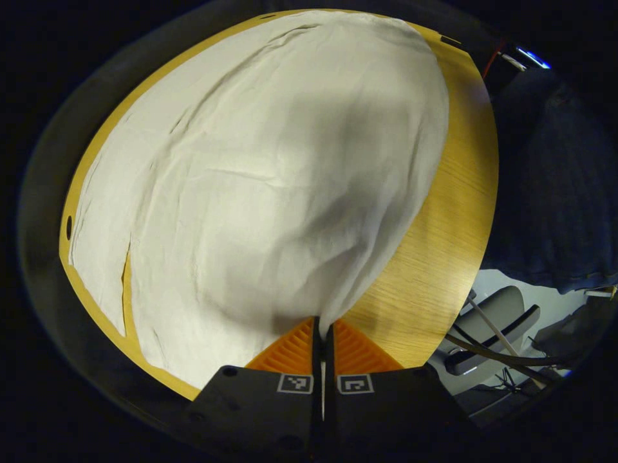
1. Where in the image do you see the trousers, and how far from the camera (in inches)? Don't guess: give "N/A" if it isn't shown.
(248, 180), 6 in
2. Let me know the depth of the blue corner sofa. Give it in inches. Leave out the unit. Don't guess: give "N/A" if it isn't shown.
N/A
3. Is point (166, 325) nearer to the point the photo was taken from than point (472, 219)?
no
